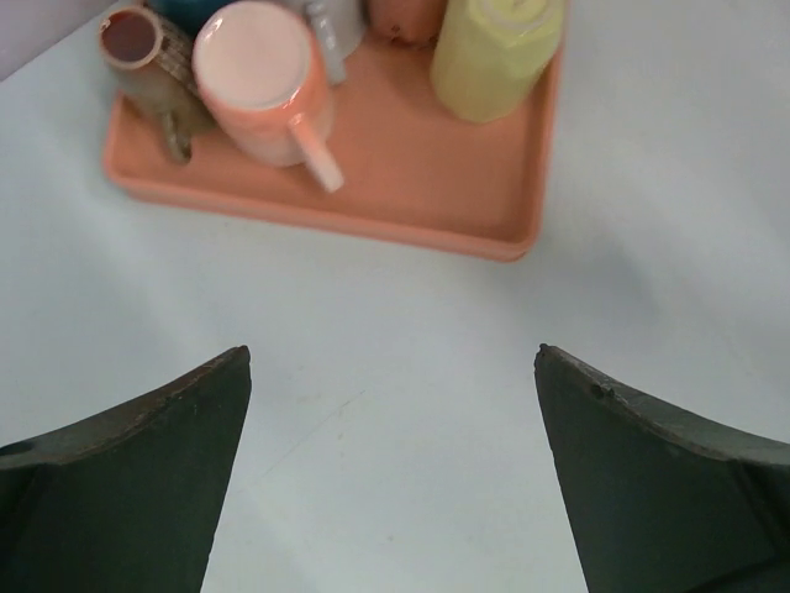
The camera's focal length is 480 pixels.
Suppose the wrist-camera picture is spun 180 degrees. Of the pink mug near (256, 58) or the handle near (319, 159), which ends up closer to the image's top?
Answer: the handle
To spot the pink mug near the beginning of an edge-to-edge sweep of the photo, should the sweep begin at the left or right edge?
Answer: left
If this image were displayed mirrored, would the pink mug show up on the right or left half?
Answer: right
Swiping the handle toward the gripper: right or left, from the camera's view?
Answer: right
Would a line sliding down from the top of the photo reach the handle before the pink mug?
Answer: no
